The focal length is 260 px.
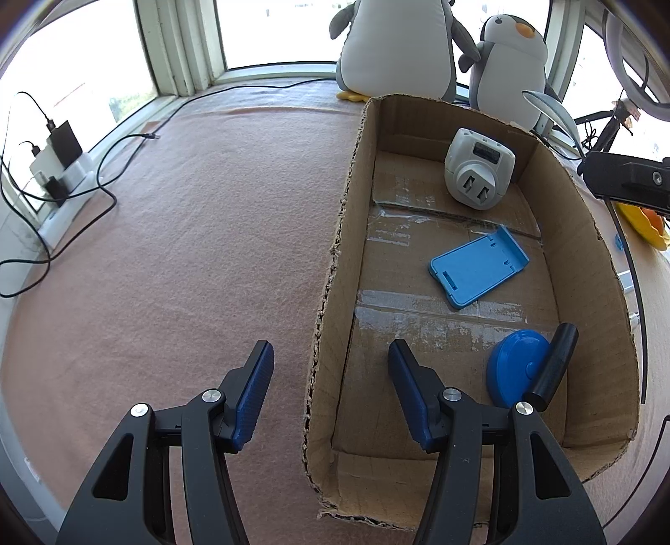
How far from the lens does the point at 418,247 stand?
0.161m

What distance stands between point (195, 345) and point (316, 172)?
0.547ft

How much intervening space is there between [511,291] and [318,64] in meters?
0.505

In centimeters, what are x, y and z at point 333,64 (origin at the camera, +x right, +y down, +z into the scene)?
(0.8, -41.4, 37.1)

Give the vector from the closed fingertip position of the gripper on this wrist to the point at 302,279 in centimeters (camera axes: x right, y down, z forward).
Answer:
(-1.6, -3.5, 2.6)

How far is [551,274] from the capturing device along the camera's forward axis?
0.486ft

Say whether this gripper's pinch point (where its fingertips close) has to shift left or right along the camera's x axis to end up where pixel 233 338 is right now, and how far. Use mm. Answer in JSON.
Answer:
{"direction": "left", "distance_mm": 54}

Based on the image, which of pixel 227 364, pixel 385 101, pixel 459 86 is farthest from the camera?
pixel 459 86

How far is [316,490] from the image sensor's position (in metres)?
0.055

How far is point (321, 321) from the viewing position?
0.251ft

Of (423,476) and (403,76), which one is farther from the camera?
(403,76)

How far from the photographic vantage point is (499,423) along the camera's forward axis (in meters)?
0.061

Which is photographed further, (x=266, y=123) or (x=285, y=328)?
(x=266, y=123)

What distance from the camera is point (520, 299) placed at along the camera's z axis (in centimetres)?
14.0

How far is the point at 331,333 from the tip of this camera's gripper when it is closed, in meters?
0.045

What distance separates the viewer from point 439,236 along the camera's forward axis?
16.6 cm

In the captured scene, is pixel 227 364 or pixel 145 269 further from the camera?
pixel 145 269

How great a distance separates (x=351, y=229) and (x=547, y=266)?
17.1cm

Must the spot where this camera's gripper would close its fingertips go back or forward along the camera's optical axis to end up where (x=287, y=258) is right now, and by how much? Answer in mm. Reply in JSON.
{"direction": "forward", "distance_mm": 34}

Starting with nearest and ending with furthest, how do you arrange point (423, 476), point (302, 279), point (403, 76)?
point (423, 476), point (302, 279), point (403, 76)

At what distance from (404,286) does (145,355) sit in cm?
16.9

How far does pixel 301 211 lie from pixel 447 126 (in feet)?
0.502

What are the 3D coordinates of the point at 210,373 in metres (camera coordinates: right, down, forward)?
(-0.067, 0.053, 0.127)

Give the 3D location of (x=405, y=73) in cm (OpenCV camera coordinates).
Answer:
(10.1, -27.5, 25.3)

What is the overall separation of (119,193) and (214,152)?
0.434 ft

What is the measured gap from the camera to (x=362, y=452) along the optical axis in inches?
4.04

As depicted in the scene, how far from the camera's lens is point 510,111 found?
253 mm
